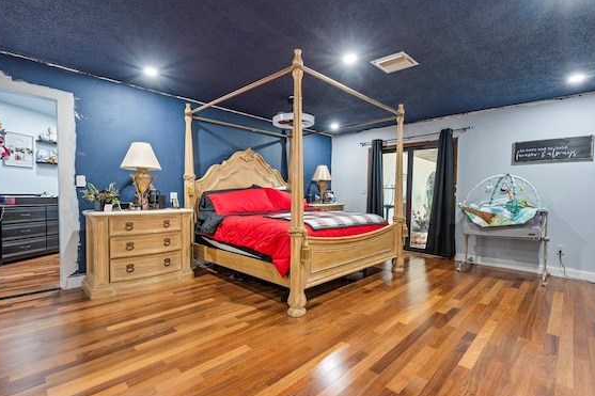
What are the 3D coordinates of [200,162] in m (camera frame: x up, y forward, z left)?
(0.51, 4.15, 1.39)

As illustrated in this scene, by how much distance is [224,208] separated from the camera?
381cm

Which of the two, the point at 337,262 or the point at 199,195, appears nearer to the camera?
the point at 337,262

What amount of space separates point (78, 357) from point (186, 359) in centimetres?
66

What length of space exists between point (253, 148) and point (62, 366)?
3604 mm

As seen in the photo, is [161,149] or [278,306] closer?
[278,306]

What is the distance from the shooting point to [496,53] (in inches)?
101

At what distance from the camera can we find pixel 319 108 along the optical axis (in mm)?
4309

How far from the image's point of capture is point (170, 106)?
379cm

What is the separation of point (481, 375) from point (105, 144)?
3943mm

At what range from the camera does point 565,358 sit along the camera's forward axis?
191cm

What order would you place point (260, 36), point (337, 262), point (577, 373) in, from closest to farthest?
point (577, 373)
point (260, 36)
point (337, 262)

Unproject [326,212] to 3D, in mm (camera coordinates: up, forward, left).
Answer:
(-188, 3838, -375)

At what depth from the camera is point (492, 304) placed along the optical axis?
2.81 metres

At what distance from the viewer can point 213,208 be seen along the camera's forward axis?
3.82 m

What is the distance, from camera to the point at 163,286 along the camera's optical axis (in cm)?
320

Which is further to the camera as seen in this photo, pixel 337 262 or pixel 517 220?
pixel 517 220

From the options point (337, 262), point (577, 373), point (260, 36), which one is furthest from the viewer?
point (337, 262)

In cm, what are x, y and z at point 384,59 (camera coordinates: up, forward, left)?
(130, 268, -80)

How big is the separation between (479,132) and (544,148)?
0.82m

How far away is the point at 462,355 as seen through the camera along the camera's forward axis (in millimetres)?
1928

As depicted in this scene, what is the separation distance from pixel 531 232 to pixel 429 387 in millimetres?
2913

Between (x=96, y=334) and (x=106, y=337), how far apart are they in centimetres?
11
